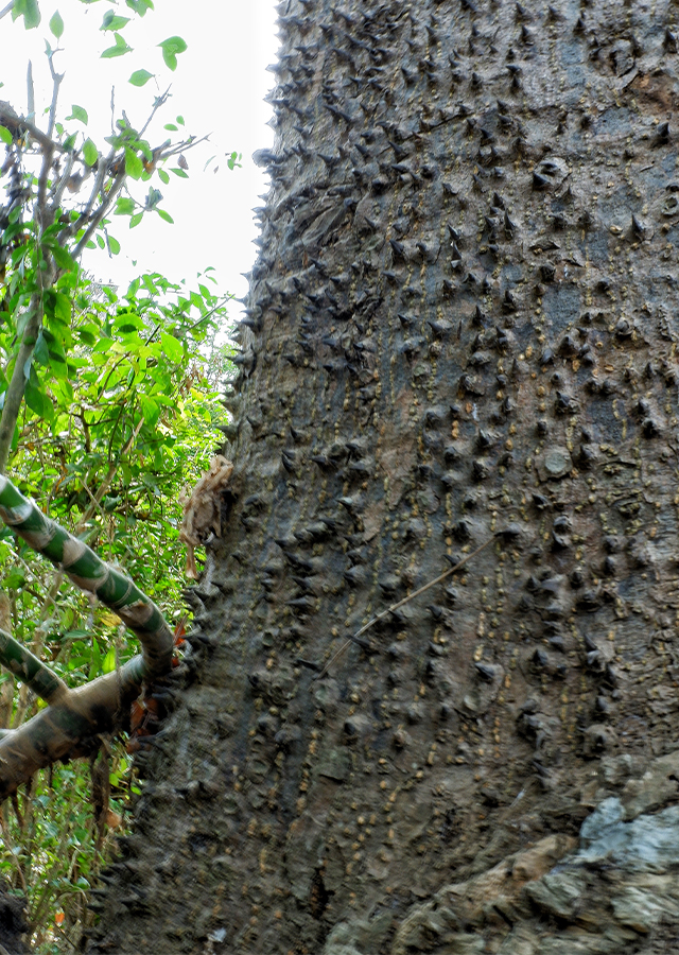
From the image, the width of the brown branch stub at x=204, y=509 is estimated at 6 cm.
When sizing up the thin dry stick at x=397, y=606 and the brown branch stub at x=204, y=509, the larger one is the thin dry stick.
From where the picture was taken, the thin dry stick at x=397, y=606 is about 113 cm away.
